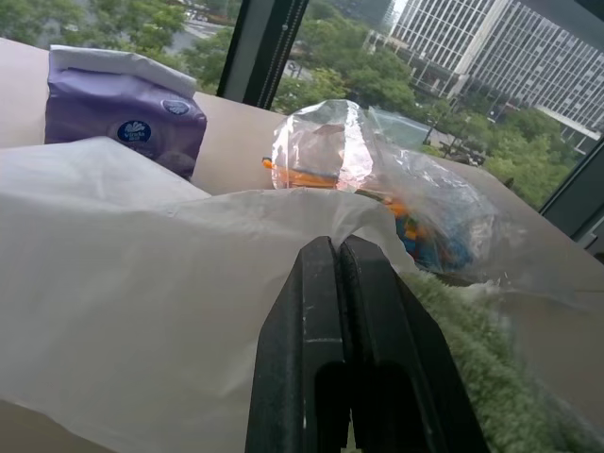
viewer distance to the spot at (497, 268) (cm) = 39.4
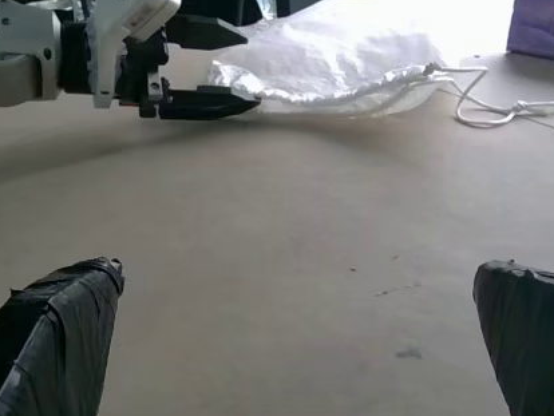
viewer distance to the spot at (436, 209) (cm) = 27.6
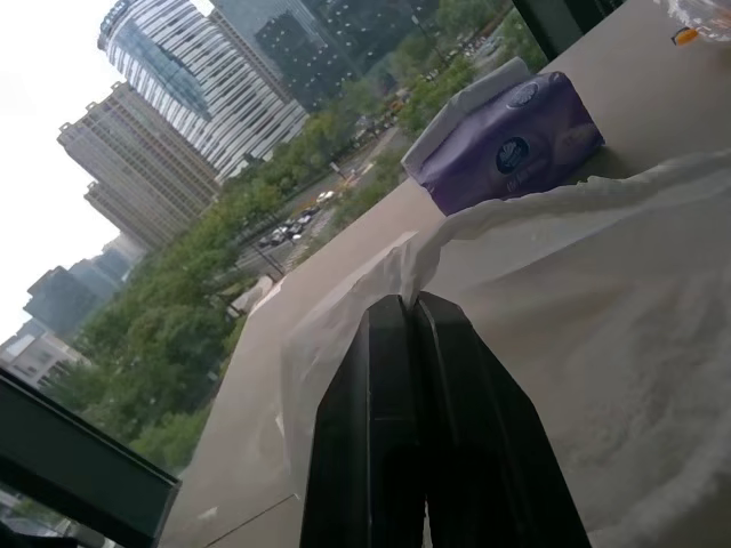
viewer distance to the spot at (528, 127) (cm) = 32.0
